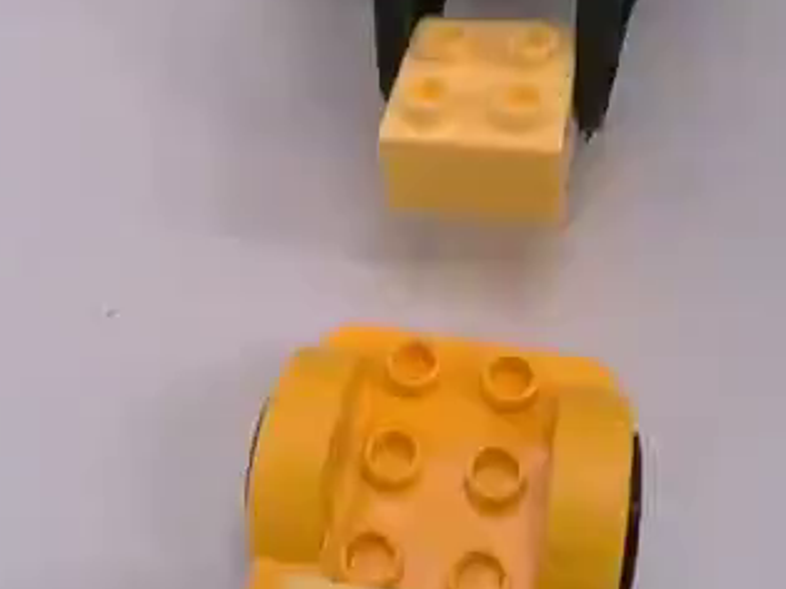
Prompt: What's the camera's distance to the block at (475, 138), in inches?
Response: 6.5

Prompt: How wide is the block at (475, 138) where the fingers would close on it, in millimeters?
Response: 32

